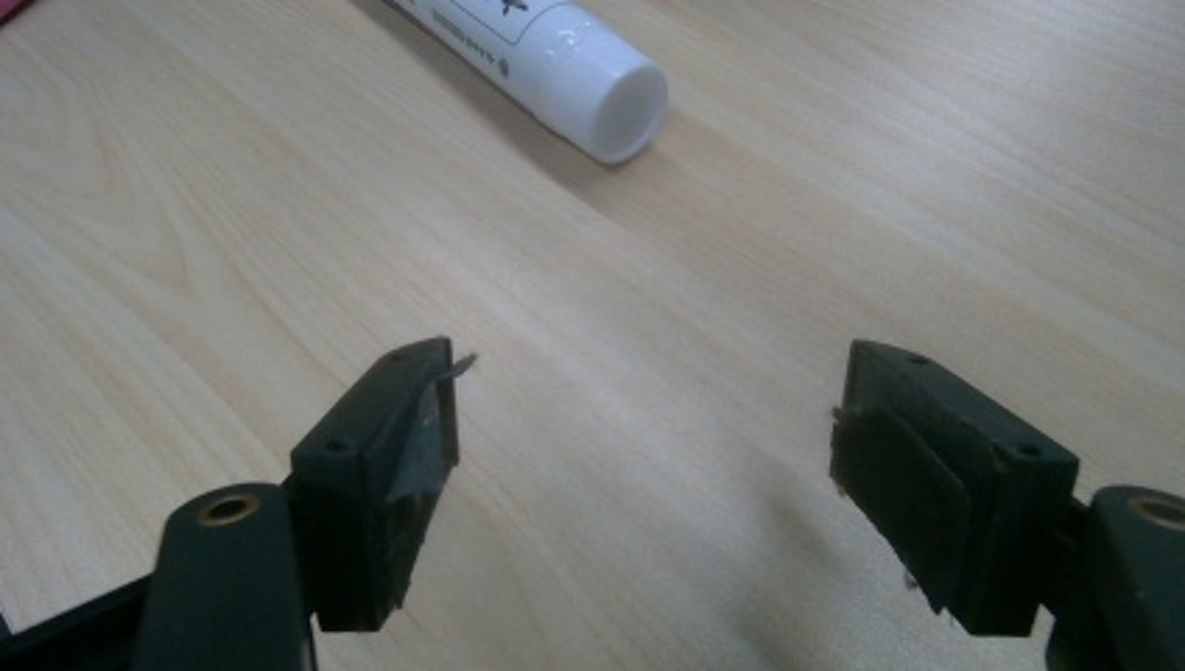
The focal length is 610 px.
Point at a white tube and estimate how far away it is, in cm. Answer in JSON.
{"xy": [554, 57], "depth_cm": 15.2}
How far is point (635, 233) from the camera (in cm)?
16.0
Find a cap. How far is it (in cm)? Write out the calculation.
Position in the image: (602, 88)
Endpoints: (557, 62), (652, 131)
Apparent size = sqrt((652 - 557)^2 + (131 - 62)^2) = 117 px
Physical size ≈ 3.1 cm
Distance = focal length * physical size / apparent size = 610 * 3.1 / 117 = 16.2 cm
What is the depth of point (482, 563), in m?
0.12
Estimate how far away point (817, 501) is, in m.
0.13
